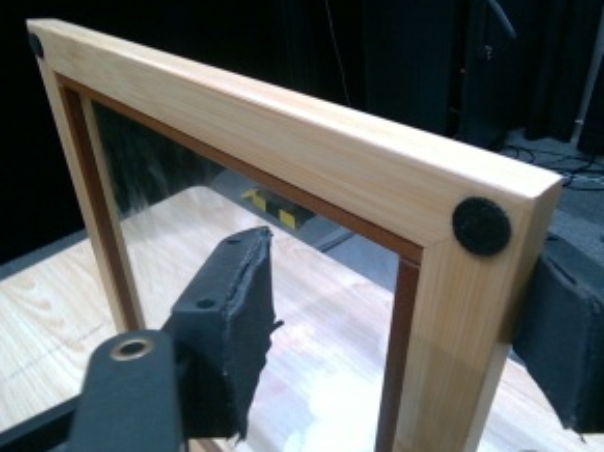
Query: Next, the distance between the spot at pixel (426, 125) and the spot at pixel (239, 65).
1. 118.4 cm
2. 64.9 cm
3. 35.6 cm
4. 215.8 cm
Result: 2
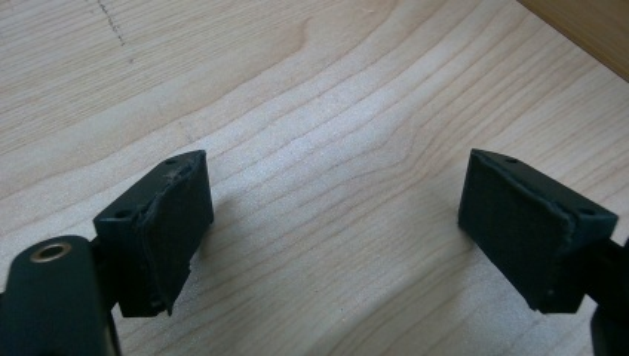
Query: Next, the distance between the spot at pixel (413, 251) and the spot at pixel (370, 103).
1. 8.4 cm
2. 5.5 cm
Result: 2
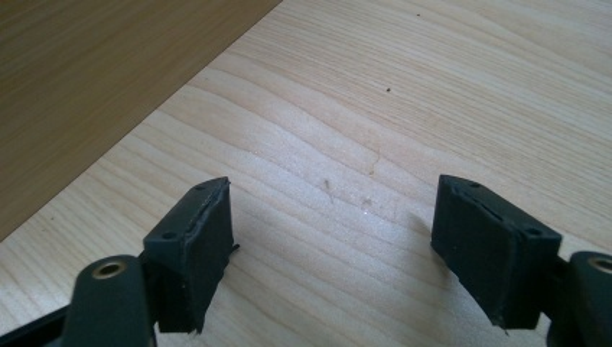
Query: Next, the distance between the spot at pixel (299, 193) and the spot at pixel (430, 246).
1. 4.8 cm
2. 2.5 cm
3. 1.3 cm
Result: 1
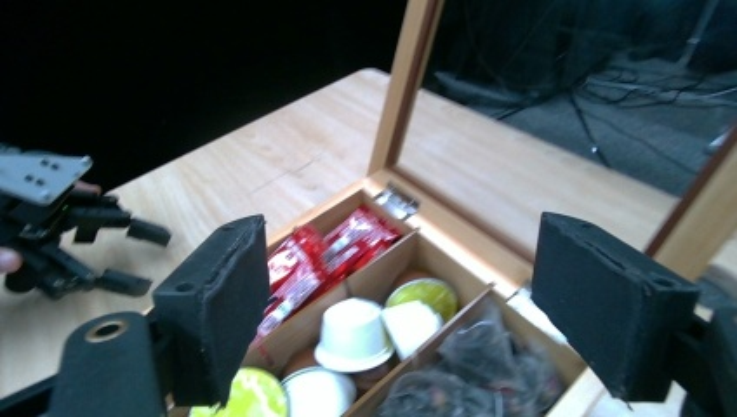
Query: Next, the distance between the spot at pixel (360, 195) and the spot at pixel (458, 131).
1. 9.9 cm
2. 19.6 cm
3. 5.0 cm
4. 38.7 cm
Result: 1
